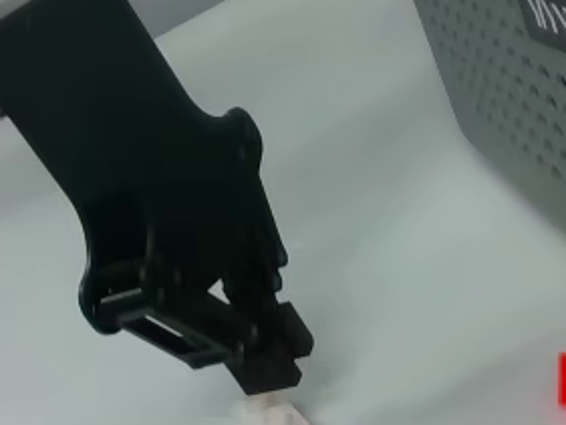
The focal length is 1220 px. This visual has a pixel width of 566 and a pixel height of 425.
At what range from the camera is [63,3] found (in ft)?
1.023

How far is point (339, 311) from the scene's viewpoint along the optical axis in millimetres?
449

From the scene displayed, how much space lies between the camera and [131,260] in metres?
0.348

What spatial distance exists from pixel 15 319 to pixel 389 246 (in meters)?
0.174

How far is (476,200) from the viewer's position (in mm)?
473

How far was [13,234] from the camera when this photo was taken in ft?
1.968

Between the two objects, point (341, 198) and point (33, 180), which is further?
point (33, 180)

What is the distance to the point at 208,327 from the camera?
0.360m

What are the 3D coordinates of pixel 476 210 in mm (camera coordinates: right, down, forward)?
(74, -1, 469)

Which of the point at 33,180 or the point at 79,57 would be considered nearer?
the point at 79,57

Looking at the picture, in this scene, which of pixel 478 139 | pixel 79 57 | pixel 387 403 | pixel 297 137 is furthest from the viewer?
pixel 297 137

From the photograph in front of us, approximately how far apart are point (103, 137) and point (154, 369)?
0.153 meters

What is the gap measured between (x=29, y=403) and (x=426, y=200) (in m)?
0.176

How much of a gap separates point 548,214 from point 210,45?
12.42 inches

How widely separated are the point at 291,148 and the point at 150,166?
0.752ft

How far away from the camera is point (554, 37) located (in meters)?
0.351

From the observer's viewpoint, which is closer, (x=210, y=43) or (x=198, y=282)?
(x=198, y=282)

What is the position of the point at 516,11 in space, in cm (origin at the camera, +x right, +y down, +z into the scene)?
(6.9, -5.9, 36.8)

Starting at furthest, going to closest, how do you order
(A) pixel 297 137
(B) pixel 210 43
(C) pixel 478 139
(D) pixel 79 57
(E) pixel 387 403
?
(B) pixel 210 43, (A) pixel 297 137, (C) pixel 478 139, (E) pixel 387 403, (D) pixel 79 57

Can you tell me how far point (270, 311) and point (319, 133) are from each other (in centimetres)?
20.0

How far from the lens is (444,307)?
428mm

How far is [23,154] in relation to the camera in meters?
0.676

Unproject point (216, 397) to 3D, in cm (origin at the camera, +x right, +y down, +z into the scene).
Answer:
(-2.4, 6.7, 43.4)
